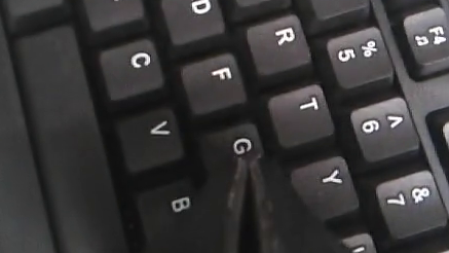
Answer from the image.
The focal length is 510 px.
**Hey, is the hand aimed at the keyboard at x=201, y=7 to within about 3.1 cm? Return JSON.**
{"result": false}

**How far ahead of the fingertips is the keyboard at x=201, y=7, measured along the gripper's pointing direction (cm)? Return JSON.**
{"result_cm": 3.0}

